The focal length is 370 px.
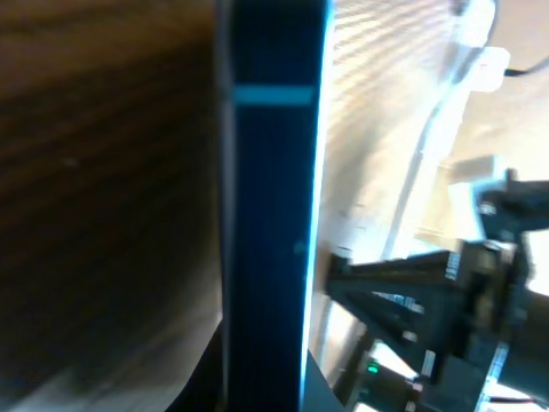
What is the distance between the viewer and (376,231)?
14.94 inches

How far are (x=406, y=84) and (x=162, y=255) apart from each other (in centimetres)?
24.8

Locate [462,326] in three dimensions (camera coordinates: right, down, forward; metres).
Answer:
(0.101, 0.065, 0.201)

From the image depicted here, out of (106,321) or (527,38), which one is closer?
(106,321)

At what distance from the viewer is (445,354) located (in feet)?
0.66

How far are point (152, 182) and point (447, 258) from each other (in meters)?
0.20

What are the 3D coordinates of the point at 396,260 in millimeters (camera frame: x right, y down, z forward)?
(79, 35, 244)

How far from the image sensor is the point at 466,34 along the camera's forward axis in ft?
1.52

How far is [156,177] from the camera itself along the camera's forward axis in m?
0.08

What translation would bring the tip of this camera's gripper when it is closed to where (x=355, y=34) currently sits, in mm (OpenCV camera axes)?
(37, -107, 64)

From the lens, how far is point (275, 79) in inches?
1.80

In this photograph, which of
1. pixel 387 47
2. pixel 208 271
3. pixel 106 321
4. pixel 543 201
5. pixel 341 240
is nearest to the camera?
pixel 106 321

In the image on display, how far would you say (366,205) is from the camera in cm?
29.5

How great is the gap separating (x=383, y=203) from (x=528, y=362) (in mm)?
191

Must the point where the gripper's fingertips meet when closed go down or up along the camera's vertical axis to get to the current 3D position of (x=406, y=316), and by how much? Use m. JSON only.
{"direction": "down", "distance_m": 0.034}

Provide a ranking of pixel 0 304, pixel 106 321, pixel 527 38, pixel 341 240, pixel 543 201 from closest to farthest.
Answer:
pixel 0 304, pixel 106 321, pixel 543 201, pixel 341 240, pixel 527 38

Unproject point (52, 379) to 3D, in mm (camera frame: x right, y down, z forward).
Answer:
(-45, 35, 74)

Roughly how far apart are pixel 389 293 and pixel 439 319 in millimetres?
31

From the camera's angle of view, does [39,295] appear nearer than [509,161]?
Yes

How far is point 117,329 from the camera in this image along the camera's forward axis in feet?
0.28

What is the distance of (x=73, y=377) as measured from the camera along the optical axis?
7.9cm

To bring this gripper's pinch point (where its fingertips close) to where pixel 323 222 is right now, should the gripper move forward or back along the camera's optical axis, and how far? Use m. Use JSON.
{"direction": "forward", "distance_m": 0.111}

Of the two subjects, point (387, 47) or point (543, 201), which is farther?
point (387, 47)

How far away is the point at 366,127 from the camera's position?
22.2 cm

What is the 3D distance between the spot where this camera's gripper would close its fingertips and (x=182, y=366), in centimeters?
4.0

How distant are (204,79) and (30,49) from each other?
0.128 ft

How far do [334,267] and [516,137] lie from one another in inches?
30.34
